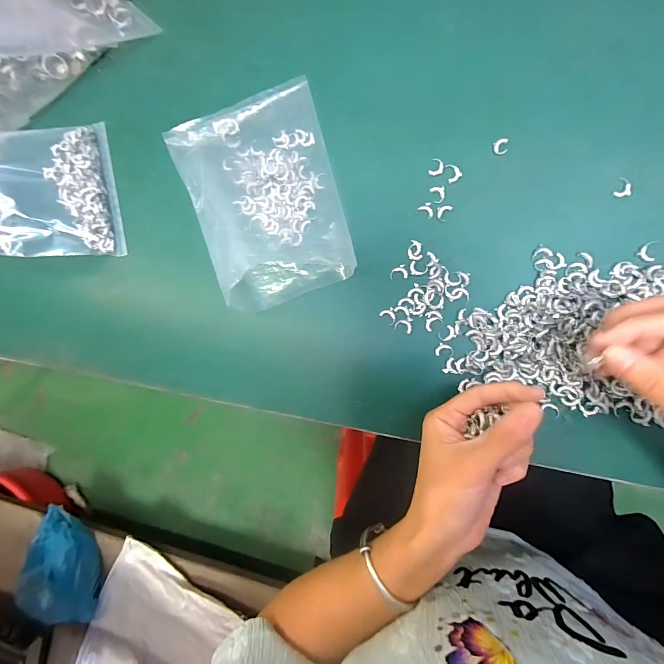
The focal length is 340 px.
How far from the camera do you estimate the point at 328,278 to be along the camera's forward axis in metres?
0.310

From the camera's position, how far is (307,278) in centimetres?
31.3

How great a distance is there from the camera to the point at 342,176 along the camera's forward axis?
30.5cm

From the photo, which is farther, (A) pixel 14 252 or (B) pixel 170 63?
(B) pixel 170 63

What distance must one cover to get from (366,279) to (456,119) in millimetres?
168

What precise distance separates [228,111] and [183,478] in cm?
108.7

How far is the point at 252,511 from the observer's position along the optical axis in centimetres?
104.6

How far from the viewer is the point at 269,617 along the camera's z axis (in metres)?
0.290

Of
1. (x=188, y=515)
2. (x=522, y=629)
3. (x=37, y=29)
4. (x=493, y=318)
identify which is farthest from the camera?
(x=188, y=515)

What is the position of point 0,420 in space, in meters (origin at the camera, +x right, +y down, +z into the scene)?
(-1.162, 0.309, 1.196)

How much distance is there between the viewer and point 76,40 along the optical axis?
0.346 m

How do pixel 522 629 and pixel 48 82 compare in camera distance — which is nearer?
pixel 522 629

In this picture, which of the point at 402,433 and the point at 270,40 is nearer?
the point at 402,433

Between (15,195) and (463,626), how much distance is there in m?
0.486

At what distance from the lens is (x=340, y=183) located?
0.303m

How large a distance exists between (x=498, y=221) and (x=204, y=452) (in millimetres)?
1060

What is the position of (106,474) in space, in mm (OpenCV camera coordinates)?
(-746, 471, 1131)

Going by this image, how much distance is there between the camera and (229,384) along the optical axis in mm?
337

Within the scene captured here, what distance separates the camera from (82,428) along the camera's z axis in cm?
112.0

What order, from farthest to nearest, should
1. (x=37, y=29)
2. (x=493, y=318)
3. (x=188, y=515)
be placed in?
(x=188, y=515) > (x=37, y=29) > (x=493, y=318)

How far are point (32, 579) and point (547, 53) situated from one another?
1.364 m

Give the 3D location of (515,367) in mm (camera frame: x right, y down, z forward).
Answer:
(148, 29, 276)

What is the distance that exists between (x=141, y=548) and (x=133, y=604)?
0.152 metres
